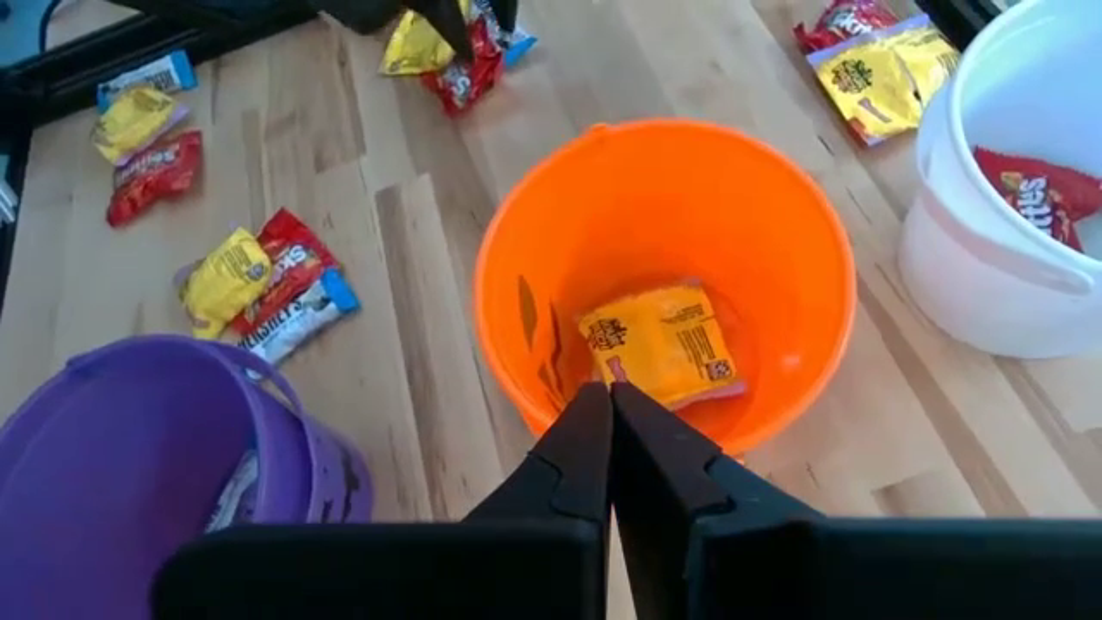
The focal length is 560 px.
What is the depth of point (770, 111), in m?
0.373
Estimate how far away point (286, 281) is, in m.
0.380
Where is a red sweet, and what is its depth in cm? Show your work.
Pixel: (155, 178)
Opposite edges: (112, 198), (201, 151)
Size in pixels = √((201 - 112)² + (198 - 151)²) = 101 px
True size ≈ 7.8 cm
Distance = focal length × true size / size in pixels = 560 × 7.8 / 101 = 43.2 cm
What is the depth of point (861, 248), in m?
0.324
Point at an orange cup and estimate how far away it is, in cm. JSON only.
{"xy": [663, 204], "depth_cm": 28.0}
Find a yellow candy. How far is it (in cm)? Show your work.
Pixel: (228, 281)
Opposite edges: (191, 315), (261, 249)
Size in pixels = √((261 - 191)² + (315 - 249)²) = 96 px
True size ≈ 6.4 cm
Distance = focal length × true size / size in pixels = 560 × 6.4 / 96 = 37.3 cm
